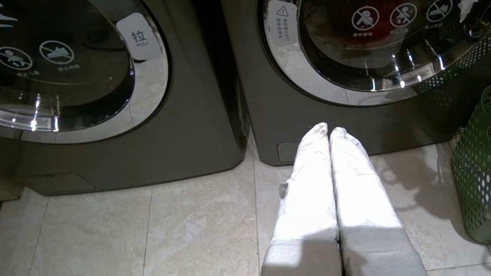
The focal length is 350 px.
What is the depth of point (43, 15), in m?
0.592
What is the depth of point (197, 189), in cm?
112.9
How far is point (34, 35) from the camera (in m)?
0.619
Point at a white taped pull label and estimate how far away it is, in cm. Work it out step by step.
Pixel: (134, 28)
Edges: (127, 16), (150, 59)
Span in pixels = √((150 − 127)² + (59 − 16)²) = 49 px
Physical span ≈ 8.9 cm
Depth = focal length × physical span ÷ span in pixels = 350 × 8.9 ÷ 49 = 63.6 cm
